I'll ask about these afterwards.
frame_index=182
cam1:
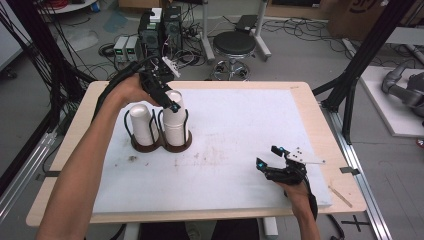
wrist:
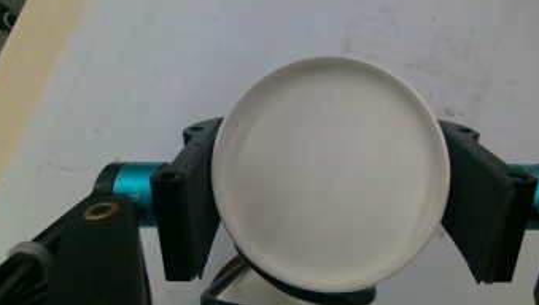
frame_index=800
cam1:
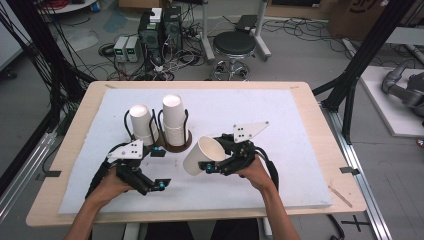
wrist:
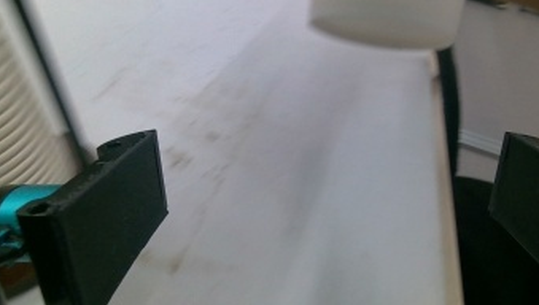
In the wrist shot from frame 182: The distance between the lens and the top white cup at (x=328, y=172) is 8.9 centimetres.
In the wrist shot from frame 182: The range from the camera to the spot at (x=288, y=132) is 9.1 centimetres.
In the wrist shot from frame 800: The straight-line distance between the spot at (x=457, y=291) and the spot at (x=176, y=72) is 26.4 centimetres.
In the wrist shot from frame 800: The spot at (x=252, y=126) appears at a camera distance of 26.4 centimetres.
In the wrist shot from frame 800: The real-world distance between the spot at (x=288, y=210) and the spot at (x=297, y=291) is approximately 5.0 centimetres.
